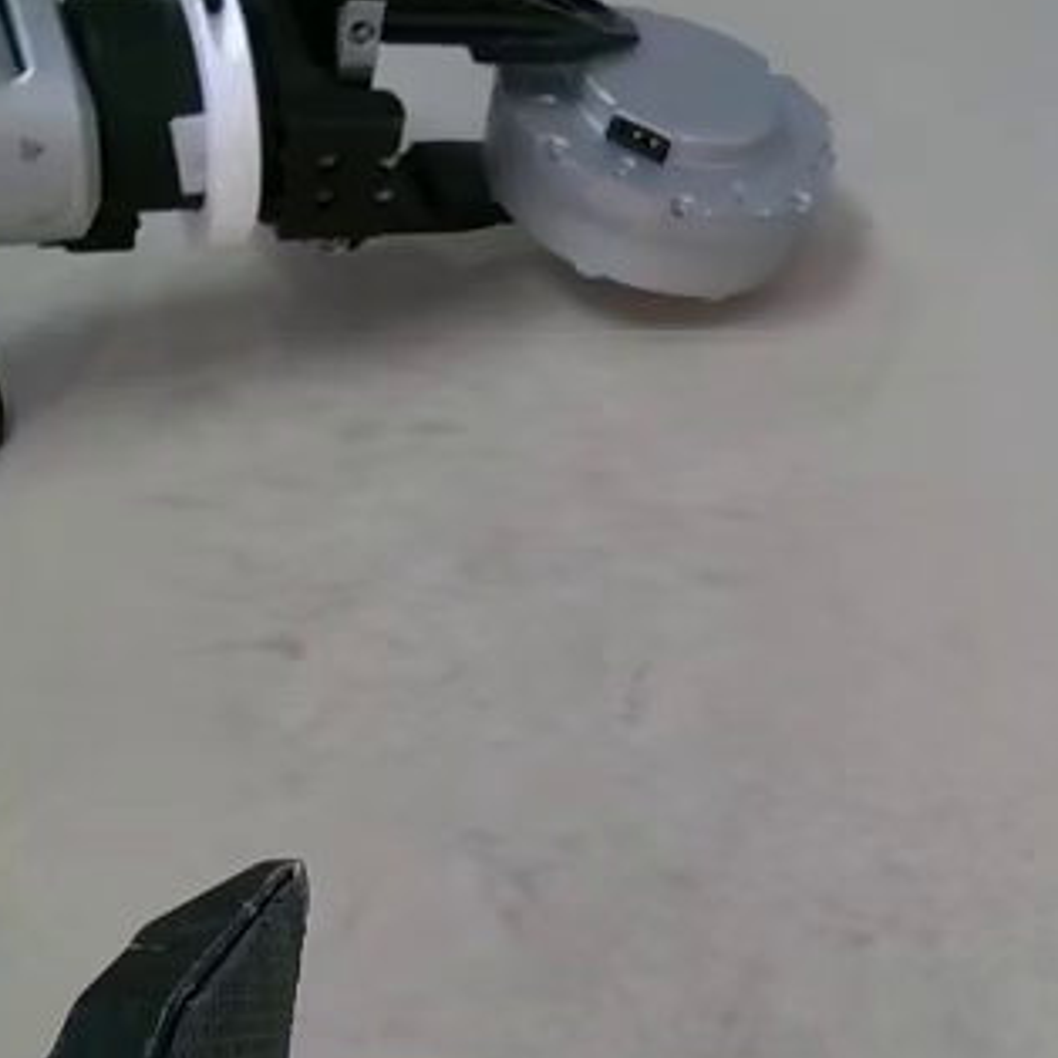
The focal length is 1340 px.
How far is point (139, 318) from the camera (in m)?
0.35
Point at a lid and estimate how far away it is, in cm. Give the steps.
Position in the image: (685, 96)
Opposite edges: (489, 114), (827, 194)
Size in pixels = √((827 - 489)² + (194 - 114)²) = 347 px
Real size ≈ 8.7 cm
Distance from the camera = focal length × real size / size in pixels = 1340 × 8.7 / 347 = 33.6 cm
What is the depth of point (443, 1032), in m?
0.22
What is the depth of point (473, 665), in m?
0.27
